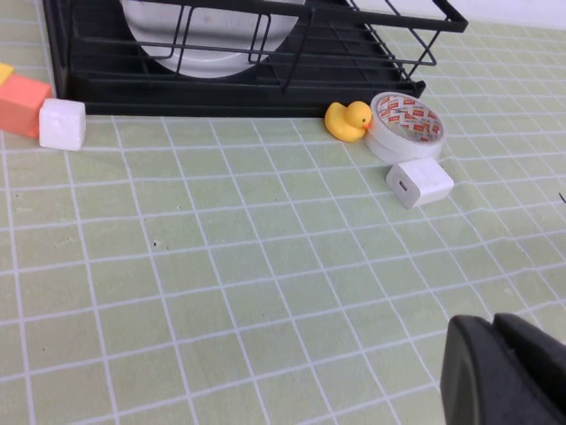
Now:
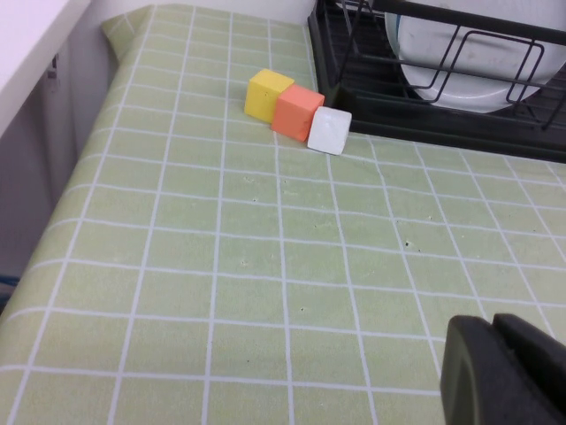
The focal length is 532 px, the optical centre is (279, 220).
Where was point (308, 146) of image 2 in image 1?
[41, 145]
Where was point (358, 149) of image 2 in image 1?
[101, 137]
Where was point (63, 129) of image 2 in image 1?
out of view
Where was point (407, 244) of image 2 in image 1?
[155, 244]
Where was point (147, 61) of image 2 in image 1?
out of view
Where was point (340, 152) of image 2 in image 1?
[79, 147]
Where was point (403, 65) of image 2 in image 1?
[138, 38]
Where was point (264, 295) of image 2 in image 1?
[0, 344]
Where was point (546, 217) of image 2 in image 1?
[287, 182]
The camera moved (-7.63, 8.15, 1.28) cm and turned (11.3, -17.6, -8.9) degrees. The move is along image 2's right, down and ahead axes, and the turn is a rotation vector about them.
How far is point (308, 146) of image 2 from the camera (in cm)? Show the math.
Same point in image 1: (41, 145)
Lens distortion: small
Corrected for the turn = (41, 145) rotated by (-11.3, 17.6, 8.9) degrees = (225, 232)
Shift in y = 232 - 146 = 86 px
Pixels from centre = 232 - 220 = 12 px
Depth = (focal length * move down - pixels from centre * move ahead) / shift = (532 * 8.15 - 12 * 1.28) / 86 = (4335.8 - 15.36) / 86 = 4320.44 / 86 = 50.2 cm
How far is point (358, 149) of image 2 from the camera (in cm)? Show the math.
Same point in image 1: (101, 137)
Lens distortion: small
Corrected for the turn = (101, 137) rotated by (-11.3, 17.6, 8.9) degrees = (278, 232)
Shift in y = 232 - 149 = 83 px
Pixels from centre = 232 - 220 = 12 px
Depth = (focal length * move down - pixels from centre * move ahead) / shift = (532 * 8.15 - 12 * 1.28) / 83 = (4335.8 - 15.36) / 83 = 4320.44 / 83 = 52.1 cm
